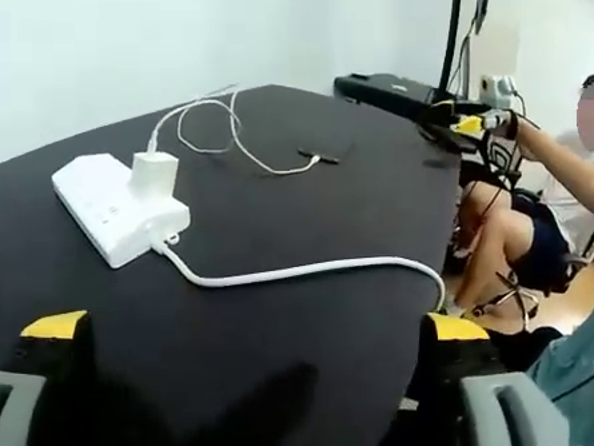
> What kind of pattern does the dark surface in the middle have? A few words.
plain, no pattern
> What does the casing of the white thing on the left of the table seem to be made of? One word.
plastic
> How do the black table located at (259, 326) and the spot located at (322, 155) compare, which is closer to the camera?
black table
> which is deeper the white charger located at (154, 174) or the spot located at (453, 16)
spot located at (453, 16)
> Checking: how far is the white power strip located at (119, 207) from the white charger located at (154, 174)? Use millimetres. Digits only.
51
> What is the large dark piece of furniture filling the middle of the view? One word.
table
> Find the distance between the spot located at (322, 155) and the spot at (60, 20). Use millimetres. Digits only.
586
